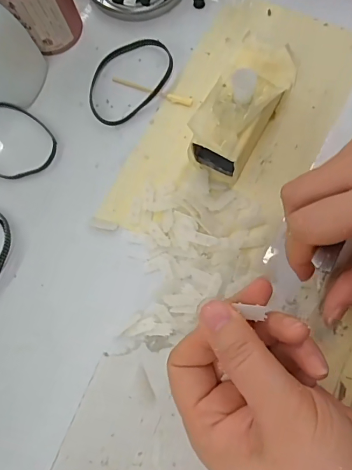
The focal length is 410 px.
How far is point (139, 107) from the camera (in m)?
0.281
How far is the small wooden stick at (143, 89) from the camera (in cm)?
28.3
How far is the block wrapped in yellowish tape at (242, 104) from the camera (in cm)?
25.7
